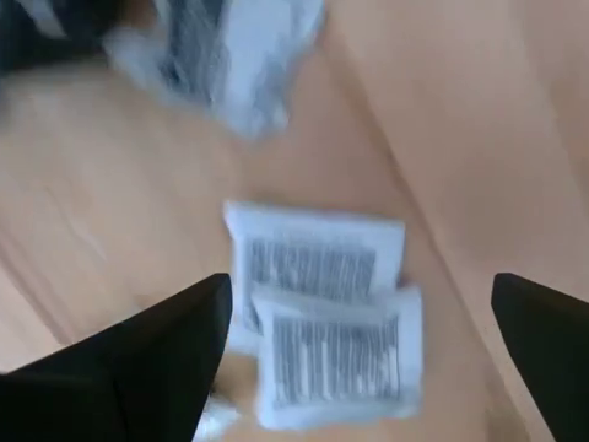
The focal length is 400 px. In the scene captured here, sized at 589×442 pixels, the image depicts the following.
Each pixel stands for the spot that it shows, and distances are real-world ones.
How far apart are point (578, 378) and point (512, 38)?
3.50 inches

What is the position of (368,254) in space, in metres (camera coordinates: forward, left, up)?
(0.126, -0.024, -0.011)

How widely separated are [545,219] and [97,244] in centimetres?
14.7

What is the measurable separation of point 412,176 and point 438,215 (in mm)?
15

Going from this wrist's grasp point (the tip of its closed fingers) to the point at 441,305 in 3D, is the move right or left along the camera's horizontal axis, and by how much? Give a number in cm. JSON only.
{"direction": "right", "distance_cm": 2.9}

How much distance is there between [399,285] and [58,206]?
4.57 inches

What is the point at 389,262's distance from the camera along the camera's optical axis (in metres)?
0.126

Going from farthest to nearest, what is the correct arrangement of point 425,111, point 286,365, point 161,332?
1. point 286,365
2. point 425,111
3. point 161,332

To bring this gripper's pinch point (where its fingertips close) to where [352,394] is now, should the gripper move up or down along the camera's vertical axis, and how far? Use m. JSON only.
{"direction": "down", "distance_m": 0.041}

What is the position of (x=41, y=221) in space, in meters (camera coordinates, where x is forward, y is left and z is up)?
(0.141, 0.085, 0.000)

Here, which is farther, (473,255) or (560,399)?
(473,255)

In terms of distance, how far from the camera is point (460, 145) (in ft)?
0.377

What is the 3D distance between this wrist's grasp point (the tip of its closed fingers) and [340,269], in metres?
0.020

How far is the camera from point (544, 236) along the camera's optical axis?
0.118 metres

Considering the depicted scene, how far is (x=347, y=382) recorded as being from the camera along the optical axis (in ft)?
0.442

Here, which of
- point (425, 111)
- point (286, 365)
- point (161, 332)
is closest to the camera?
point (161, 332)

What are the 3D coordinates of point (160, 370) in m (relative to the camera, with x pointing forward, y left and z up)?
(0.072, 0.024, -0.026)

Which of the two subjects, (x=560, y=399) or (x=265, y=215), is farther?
(x=265, y=215)

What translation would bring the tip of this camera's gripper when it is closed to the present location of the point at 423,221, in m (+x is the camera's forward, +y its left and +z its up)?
(0.014, -0.021, 0.020)

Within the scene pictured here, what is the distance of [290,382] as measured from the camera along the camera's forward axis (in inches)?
5.35

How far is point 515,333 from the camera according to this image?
9.2cm

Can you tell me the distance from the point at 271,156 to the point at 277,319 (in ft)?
0.172

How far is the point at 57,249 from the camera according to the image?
14.3cm

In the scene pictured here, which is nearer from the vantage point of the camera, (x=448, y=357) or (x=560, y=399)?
(x=560, y=399)

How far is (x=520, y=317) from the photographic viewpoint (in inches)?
3.53

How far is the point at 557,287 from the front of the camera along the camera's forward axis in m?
0.121

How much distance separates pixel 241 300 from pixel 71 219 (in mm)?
63
